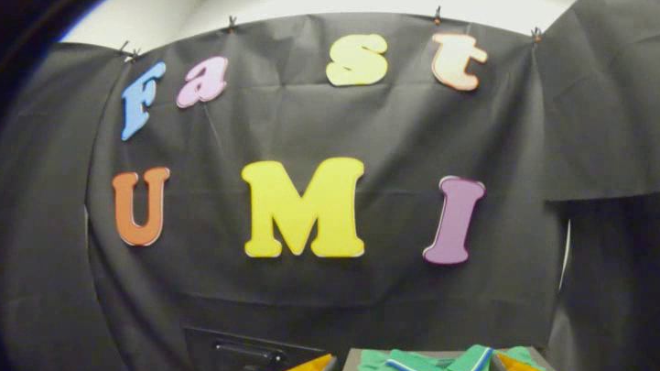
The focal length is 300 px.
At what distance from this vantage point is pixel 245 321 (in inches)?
33.69

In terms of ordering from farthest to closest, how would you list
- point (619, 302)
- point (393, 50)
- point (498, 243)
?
point (393, 50)
point (498, 243)
point (619, 302)

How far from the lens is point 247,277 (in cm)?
87.6

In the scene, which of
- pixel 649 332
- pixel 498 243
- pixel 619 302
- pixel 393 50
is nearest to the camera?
pixel 649 332

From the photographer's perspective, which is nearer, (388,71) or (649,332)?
(649,332)

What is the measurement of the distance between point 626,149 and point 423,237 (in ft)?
2.015

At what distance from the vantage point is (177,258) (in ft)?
3.055

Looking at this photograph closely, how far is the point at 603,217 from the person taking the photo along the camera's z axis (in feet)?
1.592

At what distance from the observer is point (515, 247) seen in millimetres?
724

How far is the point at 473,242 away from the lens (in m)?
0.788

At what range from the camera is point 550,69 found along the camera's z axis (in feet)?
2.270

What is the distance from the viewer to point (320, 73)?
92.6 centimetres

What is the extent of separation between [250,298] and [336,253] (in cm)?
34.0

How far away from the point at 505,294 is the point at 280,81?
1075 millimetres

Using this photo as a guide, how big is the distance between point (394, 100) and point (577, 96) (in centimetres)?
54.1

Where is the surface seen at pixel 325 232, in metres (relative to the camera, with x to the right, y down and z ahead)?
(-0.015, 0.151, 0.843)

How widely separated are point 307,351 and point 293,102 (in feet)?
2.616

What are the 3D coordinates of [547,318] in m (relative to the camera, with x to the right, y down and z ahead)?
(0.614, 0.427, 0.592)

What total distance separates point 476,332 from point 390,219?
510mm

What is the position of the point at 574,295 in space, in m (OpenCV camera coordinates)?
(0.653, 0.323, 0.541)

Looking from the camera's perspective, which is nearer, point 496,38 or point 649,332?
point 649,332

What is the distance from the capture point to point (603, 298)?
0.421 m

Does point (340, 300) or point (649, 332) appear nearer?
point (649, 332)
